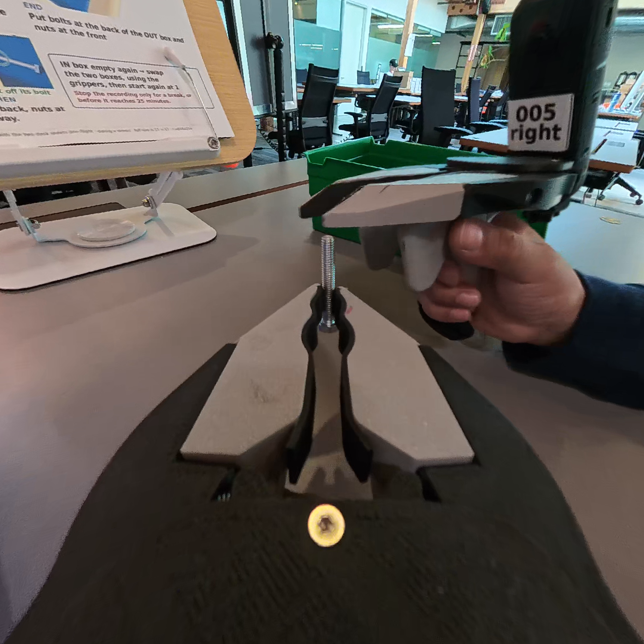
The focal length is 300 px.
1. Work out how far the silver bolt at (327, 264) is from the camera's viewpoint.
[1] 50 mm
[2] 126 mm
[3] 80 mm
2
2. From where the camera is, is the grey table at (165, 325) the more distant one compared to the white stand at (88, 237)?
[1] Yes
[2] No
2
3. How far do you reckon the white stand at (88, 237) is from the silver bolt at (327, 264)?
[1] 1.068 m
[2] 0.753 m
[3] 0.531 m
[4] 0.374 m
4
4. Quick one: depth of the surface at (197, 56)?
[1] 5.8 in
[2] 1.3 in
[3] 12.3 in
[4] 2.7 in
3
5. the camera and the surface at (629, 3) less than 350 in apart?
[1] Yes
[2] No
1
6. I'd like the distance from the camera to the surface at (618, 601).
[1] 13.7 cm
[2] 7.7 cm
1
